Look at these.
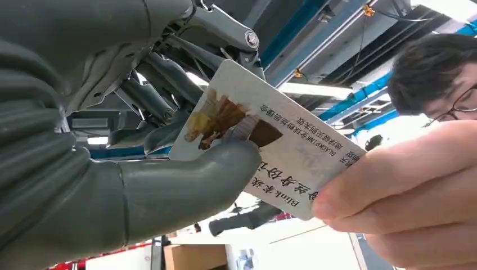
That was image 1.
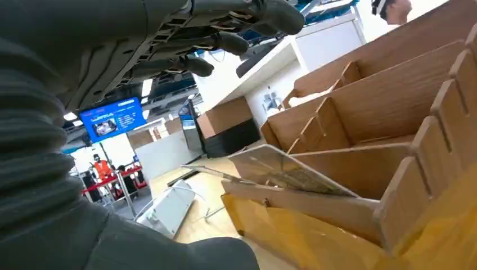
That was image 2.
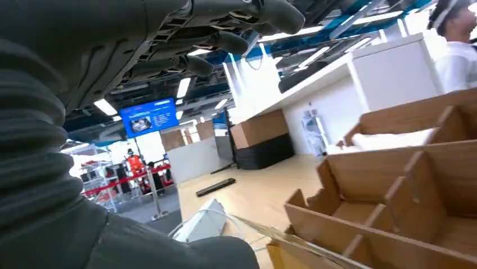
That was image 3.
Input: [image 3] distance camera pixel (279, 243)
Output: About 21.3 cm from the camera.
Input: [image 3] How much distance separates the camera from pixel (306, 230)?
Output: Roughly 20.6 cm.
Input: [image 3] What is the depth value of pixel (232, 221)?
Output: Its depth is about 47.1 cm.
